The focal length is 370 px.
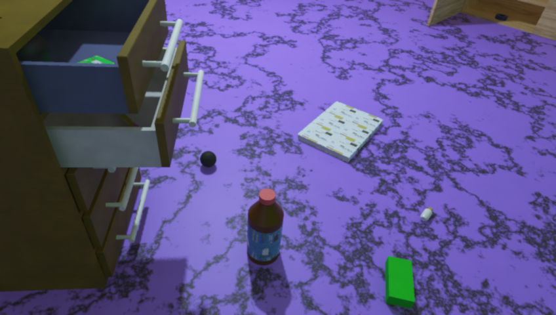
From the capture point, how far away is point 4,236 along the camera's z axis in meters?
0.587

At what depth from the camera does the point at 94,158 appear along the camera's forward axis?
525 millimetres

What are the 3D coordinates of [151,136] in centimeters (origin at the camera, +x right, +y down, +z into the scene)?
(-17.3, -2.9, 50.8)

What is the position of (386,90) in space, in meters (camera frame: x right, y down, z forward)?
(0.402, -0.246, 1.377)

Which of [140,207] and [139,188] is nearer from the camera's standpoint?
[140,207]

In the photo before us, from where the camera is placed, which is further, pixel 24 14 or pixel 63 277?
pixel 63 277

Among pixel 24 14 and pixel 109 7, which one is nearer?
pixel 24 14

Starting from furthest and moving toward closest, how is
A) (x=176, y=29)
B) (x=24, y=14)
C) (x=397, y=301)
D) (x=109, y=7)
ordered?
(x=397, y=301) > (x=109, y=7) > (x=176, y=29) > (x=24, y=14)

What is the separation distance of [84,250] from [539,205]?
41.52 inches

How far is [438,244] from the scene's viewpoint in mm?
837

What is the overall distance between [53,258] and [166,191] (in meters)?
0.305

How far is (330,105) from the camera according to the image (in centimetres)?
126.5

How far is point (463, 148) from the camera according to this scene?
1.130 metres

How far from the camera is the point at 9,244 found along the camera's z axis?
60.0cm

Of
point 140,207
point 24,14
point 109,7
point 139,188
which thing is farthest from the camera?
point 139,188

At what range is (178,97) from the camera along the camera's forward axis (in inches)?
24.16

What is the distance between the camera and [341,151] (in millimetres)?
1045

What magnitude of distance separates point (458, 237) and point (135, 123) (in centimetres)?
73.6

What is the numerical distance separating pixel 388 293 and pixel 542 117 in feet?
3.348

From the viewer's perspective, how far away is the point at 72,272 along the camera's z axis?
26.01 inches

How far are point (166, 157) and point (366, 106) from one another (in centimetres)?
89.8

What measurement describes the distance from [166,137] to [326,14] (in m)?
1.703

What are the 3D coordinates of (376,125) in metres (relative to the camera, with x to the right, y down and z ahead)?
(0.308, -0.099, 1.161)
